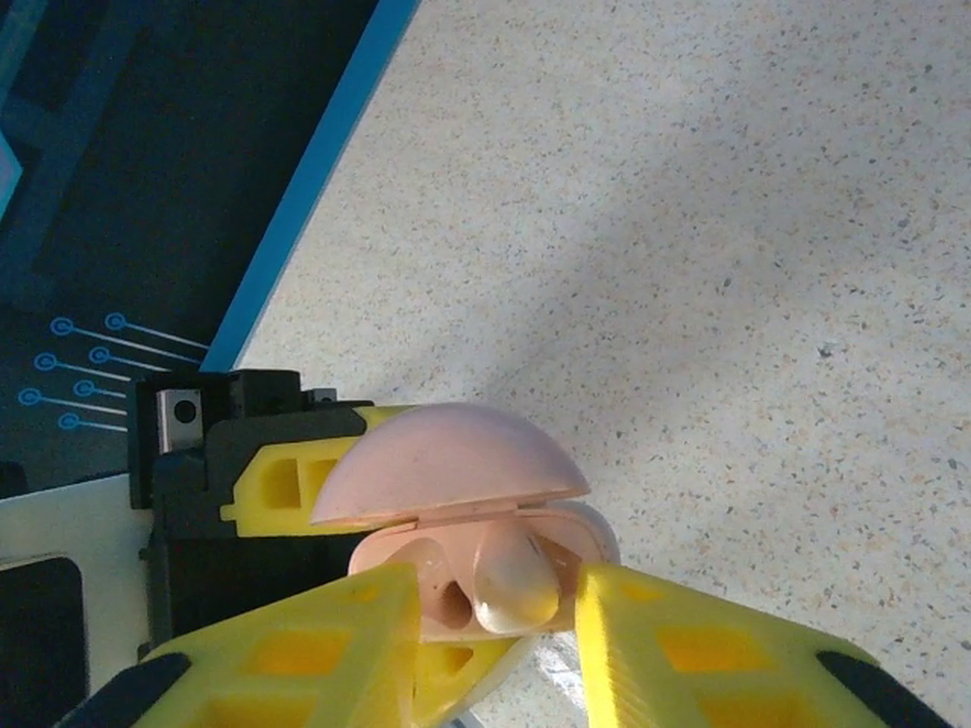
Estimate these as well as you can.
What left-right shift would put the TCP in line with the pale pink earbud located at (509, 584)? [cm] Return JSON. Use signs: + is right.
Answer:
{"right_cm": 0.2}
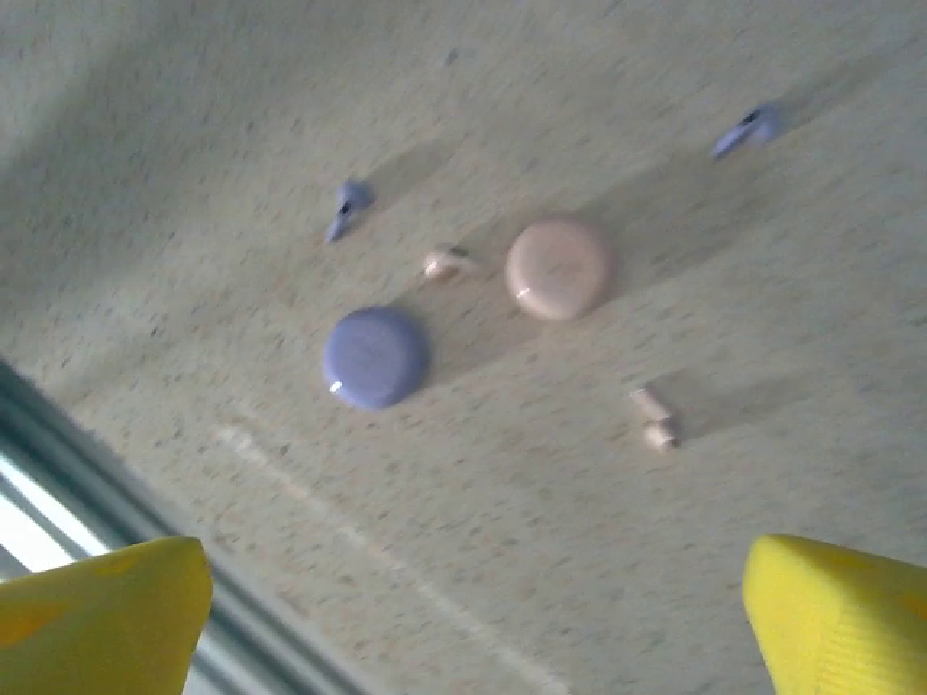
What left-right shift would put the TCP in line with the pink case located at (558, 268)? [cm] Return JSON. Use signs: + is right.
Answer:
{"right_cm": 3.9}
